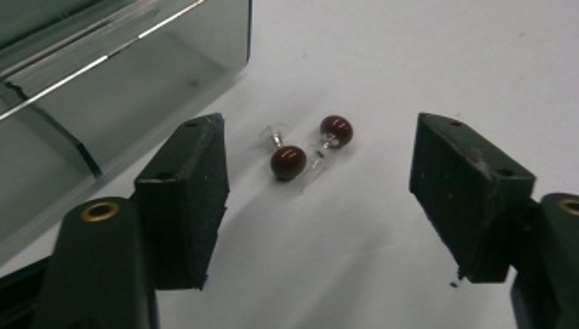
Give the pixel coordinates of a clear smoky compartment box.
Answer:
[63, 89]

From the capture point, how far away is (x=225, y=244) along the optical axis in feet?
0.351

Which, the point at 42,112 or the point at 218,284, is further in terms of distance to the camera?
the point at 218,284

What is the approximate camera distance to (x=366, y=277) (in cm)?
10.6

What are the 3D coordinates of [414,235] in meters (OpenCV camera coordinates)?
(0.038, 0.022, 0.114)

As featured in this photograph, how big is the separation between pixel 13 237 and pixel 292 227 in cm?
7.3

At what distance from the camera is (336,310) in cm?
10.1

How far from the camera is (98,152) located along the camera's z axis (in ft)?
0.334

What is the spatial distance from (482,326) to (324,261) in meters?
0.047

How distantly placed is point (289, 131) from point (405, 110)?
0.045m

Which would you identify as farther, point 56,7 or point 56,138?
point 56,7

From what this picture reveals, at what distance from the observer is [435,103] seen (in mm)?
142

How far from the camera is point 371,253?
11.0cm

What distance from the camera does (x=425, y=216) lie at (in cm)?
11.7

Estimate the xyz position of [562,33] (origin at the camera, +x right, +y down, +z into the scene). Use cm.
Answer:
(12.8, -6.1, 17.1)

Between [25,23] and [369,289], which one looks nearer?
[369,289]

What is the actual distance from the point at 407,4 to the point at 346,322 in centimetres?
14.2

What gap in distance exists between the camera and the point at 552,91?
15.1cm
